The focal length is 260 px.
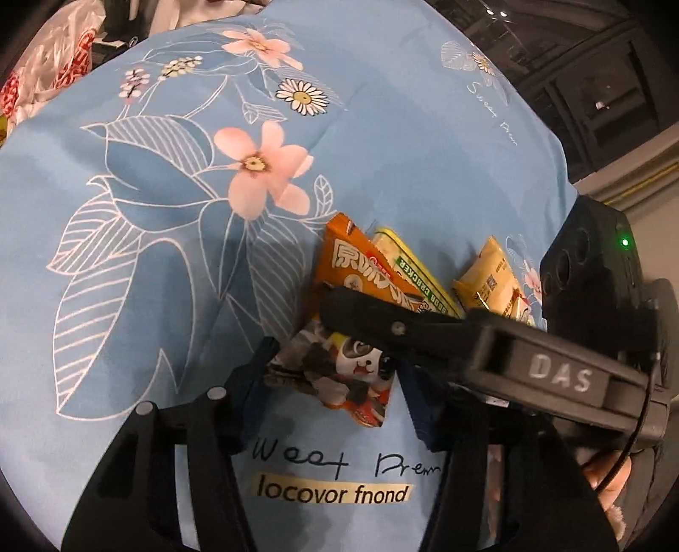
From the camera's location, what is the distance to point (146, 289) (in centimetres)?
9.4

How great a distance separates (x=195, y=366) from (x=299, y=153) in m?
0.16

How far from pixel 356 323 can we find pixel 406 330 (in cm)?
1.9

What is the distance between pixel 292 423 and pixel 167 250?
0.344ft

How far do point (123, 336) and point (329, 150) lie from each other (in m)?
0.20

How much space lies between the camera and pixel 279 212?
0.497ft

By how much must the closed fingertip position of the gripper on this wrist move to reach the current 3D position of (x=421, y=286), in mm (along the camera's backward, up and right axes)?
(-54, 28, 60)

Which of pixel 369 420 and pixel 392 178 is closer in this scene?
pixel 369 420

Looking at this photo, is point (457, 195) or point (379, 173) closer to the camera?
point (379, 173)

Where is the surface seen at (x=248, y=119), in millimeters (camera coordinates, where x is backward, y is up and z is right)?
(-161, 119, -69)

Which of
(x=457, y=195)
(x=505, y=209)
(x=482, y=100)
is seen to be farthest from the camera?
(x=505, y=209)

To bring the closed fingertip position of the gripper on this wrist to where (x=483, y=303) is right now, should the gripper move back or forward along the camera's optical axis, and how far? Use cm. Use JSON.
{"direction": "forward", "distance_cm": 8.7}

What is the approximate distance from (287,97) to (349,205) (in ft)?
0.41

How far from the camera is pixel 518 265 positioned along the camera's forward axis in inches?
15.66

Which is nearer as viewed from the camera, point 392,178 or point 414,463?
point 414,463

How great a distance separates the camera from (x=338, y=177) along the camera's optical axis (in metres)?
0.19

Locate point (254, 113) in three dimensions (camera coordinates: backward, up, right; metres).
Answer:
(-0.167, 0.129, -0.067)

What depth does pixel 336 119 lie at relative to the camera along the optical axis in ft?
0.73

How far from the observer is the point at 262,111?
17.1cm

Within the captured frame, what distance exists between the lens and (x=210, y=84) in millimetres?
150

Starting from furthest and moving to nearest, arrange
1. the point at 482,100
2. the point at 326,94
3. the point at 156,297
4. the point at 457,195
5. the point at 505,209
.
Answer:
the point at 505,209 → the point at 482,100 → the point at 457,195 → the point at 326,94 → the point at 156,297

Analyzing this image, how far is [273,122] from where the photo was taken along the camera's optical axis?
0.17 metres

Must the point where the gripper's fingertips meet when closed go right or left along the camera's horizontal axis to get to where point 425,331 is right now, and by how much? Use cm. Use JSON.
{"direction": "right", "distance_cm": 2.5}

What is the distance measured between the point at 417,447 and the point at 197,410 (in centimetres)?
15.1

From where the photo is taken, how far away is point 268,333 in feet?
0.40

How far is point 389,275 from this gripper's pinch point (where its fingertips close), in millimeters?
44

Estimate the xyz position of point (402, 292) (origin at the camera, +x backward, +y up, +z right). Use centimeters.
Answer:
(-13.7, -0.8, 3.4)
